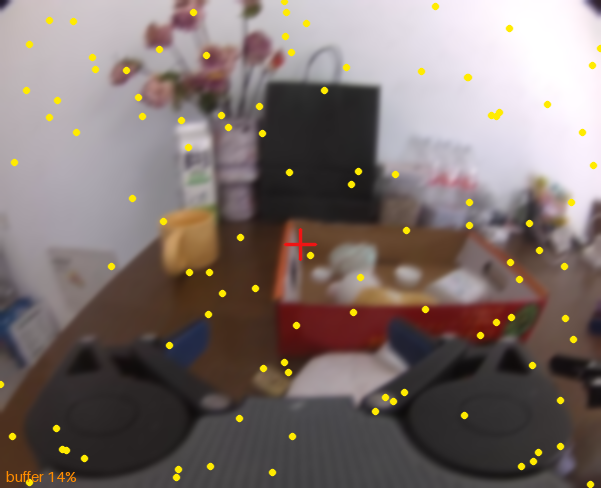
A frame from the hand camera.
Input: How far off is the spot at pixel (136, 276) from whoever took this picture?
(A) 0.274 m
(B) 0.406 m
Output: B
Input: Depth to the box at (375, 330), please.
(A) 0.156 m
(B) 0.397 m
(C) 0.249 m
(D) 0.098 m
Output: C
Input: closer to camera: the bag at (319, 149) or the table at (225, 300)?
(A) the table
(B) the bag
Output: A
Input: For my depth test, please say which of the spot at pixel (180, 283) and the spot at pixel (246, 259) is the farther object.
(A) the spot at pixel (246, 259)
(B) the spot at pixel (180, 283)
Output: A
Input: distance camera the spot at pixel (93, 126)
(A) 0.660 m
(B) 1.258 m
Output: A
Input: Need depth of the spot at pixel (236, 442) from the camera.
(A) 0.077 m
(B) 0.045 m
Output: B
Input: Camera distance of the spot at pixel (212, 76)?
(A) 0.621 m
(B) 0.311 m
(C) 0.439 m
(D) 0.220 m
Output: C
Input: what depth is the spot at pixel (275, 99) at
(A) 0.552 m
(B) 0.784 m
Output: A
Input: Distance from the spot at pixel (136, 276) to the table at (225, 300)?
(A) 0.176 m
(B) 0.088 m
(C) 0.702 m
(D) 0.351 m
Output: A
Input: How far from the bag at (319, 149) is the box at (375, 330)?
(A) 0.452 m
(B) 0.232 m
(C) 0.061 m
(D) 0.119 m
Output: A
